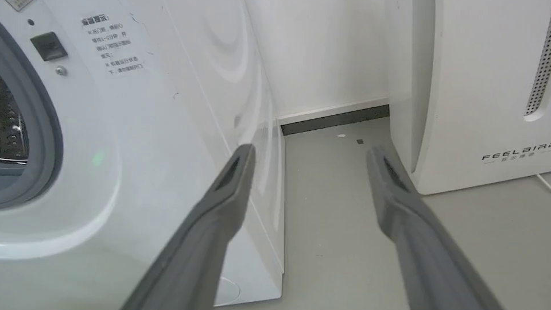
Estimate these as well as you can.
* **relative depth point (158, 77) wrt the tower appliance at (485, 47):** -11.0 cm.
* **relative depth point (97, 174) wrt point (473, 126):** -10.2 cm.
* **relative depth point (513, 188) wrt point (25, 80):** 26.5 cm.
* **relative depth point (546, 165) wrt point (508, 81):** 12.0 cm.
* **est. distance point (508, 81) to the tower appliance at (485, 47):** 7.9 cm.
